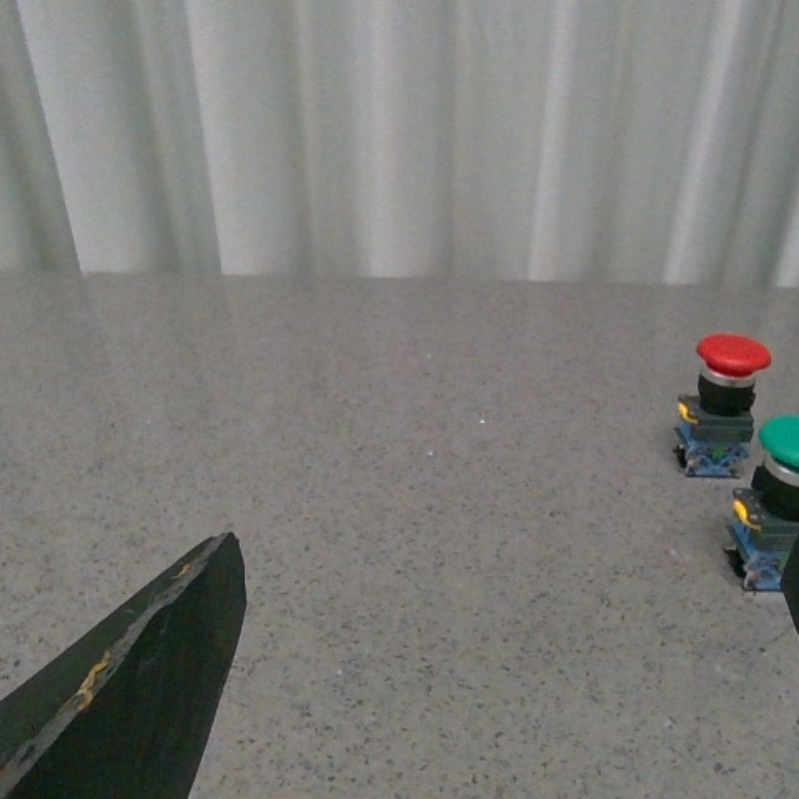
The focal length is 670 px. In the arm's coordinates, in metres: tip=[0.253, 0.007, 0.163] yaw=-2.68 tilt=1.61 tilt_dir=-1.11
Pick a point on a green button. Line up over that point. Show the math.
Green button: pixel (791, 501)
Where the gripper would land: below the image
Gap right in the image ≈ 0.141 m
Gap up in the image ≈ 0.148 m
Image right, in the arm's axes = (cos(yaw), sin(yaw)) = (cos(-2.68), sin(-2.68)) = (-0.895, -0.445)
Image up, in the arm's axes = (-sin(yaw), cos(yaw)) = (0.445, -0.895)
Move = gap right * image right + gap up * image up = 0.141 * (-0.895, -0.445) + 0.148 * (0.445, -0.895) = (-0.060, -0.195) m
Target = tip + move = (0.253, 0.007) + (-0.060, -0.195) = (0.193, -0.188) m
Length of the move = sqrt((-0.060)^2 + (-0.195)^2) = 0.204 m
Lined up before moving (within 0.02 m)? 0.204 >= 0.02, so no
